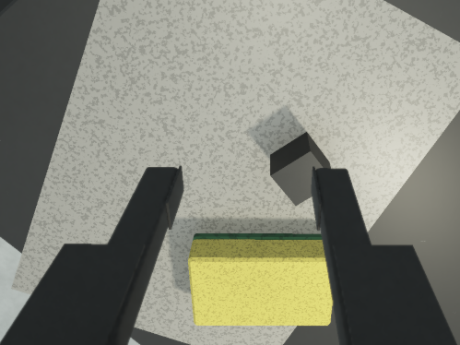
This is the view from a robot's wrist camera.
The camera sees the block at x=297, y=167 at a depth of 262 millimeters.
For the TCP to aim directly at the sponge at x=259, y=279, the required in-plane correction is 1 millimeter to the right and 138 millimeters down.
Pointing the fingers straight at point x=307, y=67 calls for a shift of 32 millimeters to the right and 9 millimeters up.
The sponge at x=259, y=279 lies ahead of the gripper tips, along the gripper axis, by 85 millimeters.
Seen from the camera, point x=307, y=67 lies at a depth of 262 millimeters.
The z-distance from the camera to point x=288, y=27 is 250 millimeters.
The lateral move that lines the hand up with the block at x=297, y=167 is 25 millimeters to the right.
